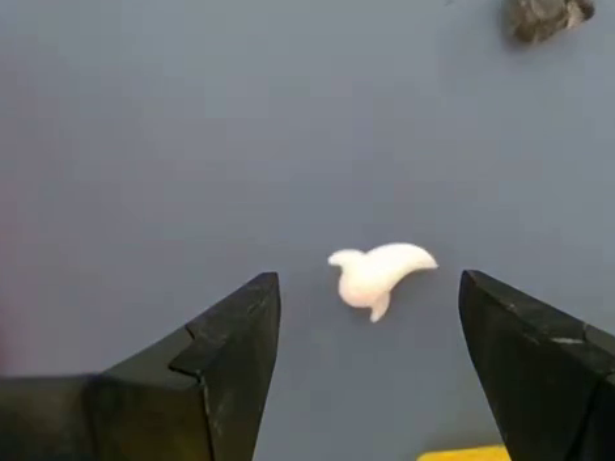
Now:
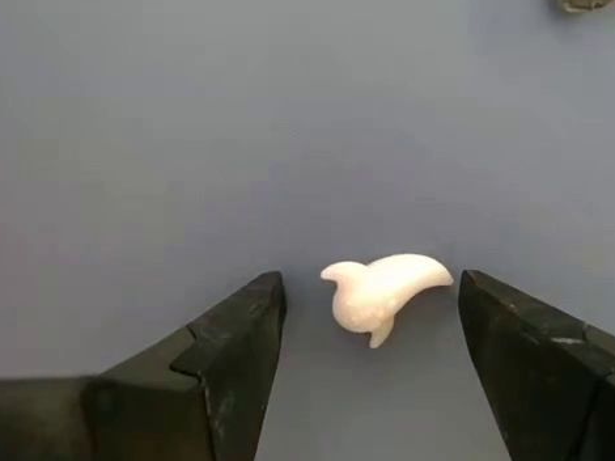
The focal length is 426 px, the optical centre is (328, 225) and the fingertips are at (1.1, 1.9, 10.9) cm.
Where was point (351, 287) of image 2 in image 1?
[353, 270]
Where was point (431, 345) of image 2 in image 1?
[420, 318]
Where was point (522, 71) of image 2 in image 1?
[486, 91]
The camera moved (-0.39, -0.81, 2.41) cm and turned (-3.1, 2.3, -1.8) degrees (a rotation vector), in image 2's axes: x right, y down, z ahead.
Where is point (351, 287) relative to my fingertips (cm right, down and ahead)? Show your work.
Match in image 1: (353, 270)
Lens distortion: small
Without the rotation = (353, 270) rotated by (3.1, -2.3, 1.8) degrees = (335, 247)
Shift in y = 247 - 287 = -40 px
Pixels from centre = 247 - 225 = 22 px
Depth = (focal length · move down - pixels from centre · move ahead) / shift = (426 · (-0.81) - 22 · 2.41) / (-40) = (-345.06 - 53.02) / (-40) = -398.08 / (-40) = 10.0 cm
Right of the camera = (x - centre x) · depth / focal length = (351 - 328) · 10.0 / 426 = 0.5 cm
Down from the camera = (y - centre y) · depth / focal length = (287 - 225) · 10.0 / 426 = 1.5 cm
Offset = (right, down, depth) - fingertips = (0.5, 1.5, 10.0) - (1.1, 1.9, 10.9) = (-0.6, -0.4, -0.9) cm
Would the fingertips close on that exact spot? yes
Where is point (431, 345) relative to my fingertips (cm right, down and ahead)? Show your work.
Match in image 1: (420, 318)
Lens distortion: small
Without the rotation = (420, 318) rotated by (3.1, -2.3, 1.8) degrees = (399, 296)
Shift in y = 296 - 345 = -49 px
Pixels from centre = 296 - 225 = 71 px
Depth = (focal length · move down - pixels from centre · move ahead) / shift = (426 · (-0.81) - 71 · 2.41) / (-49) = (-345.06 - 171.11) / (-49) = -516.17 / (-49) = 10.5 cm
Right of the camera = (x - centre x) · depth / focal length = (431 - 328) · 10.5 / 426 = 2.5 cm
Down from the camera = (y - centre y) · depth / focal length = (345 - 225) · 10.5 / 426 = 3.0 cm
Offset = (right, down, depth) - fingertips = (2.5, 3.0, 10.5) - (1.1, 1.9, 10.9) = (1.4, 1.1, -0.4) cm
Would the fingertips close on that exact spot? yes
